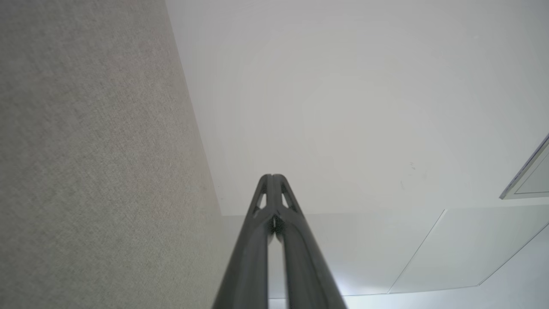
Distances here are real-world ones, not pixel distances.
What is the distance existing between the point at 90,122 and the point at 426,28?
0.61 metres

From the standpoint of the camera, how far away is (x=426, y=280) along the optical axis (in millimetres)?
1305

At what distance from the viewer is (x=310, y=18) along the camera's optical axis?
0.47 metres

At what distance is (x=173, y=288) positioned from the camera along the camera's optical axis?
0.923 feet

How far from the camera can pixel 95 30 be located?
170 mm

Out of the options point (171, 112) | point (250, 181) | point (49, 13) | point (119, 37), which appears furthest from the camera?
point (250, 181)

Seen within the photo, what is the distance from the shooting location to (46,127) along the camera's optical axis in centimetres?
12.9

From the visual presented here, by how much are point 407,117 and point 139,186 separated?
64.2 cm

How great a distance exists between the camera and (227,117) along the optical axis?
62.0 centimetres

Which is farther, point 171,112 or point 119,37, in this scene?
point 171,112

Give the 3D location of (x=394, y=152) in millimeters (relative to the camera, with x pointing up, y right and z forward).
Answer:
(-23, 372, 660)

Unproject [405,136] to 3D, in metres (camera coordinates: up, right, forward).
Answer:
(0.025, 0.384, 0.624)

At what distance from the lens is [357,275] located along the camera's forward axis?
4.111 ft

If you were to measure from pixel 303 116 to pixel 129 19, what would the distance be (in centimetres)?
45.9

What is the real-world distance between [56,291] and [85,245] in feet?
0.10

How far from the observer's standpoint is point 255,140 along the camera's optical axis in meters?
0.67

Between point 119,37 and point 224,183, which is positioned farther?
point 224,183

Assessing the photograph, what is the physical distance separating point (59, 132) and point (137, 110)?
87 millimetres

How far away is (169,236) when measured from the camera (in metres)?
0.27

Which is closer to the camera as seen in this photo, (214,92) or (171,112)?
(171,112)

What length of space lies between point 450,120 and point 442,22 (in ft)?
0.90

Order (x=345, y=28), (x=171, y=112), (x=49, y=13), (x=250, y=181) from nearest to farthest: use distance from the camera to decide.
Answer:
(x=49, y=13) < (x=171, y=112) < (x=345, y=28) < (x=250, y=181)

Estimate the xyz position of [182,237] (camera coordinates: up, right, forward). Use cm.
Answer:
(-13.6, -13.8, 30.9)
